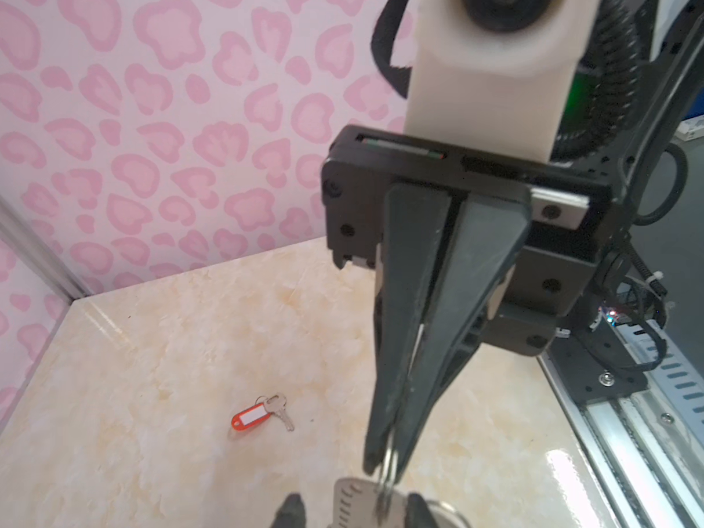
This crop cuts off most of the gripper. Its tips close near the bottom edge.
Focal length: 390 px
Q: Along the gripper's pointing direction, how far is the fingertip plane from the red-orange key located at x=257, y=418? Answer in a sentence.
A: That'd be 0.283 m.
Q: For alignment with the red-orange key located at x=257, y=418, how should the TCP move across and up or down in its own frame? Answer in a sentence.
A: You'd move 0.103 m left and 0.236 m down.
